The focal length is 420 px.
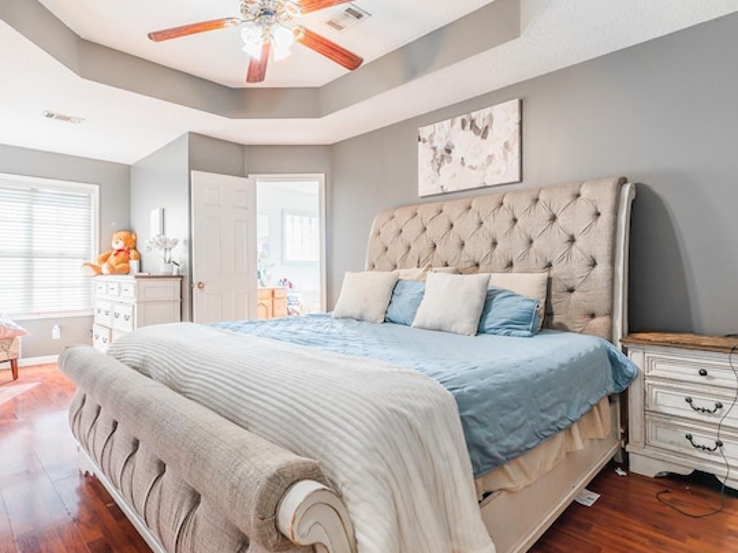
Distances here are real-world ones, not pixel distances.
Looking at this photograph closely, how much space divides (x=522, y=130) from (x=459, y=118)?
20.1 inches

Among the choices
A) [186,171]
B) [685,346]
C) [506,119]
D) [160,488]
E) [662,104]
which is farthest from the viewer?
[186,171]

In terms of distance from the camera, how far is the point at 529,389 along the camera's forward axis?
4.88 ft

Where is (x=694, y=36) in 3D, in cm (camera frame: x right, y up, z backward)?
(173, 128, -238)

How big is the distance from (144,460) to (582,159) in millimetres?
2849

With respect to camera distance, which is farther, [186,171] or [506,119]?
[186,171]

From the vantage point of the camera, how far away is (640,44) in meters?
2.54

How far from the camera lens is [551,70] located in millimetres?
2846

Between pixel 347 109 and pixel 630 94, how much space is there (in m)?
1.93

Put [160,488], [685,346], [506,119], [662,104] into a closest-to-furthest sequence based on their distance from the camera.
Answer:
[160,488] → [685,346] → [662,104] → [506,119]

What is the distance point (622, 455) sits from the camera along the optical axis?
7.66ft

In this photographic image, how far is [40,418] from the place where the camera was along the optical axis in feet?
9.32

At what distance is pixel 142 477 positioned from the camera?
1.36m

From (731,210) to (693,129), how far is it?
0.48 m

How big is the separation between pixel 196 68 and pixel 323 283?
2218 mm

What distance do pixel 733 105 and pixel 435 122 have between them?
1816 mm

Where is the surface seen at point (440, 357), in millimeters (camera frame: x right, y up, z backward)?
(272, -311, -1643)

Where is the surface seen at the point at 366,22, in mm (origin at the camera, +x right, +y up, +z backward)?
(-20, 1607, -2689)

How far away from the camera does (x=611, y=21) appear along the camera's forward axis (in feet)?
7.68

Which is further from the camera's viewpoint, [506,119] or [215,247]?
[215,247]

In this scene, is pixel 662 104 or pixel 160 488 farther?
pixel 662 104

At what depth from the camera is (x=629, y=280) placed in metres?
2.57

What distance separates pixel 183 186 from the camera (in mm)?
3989
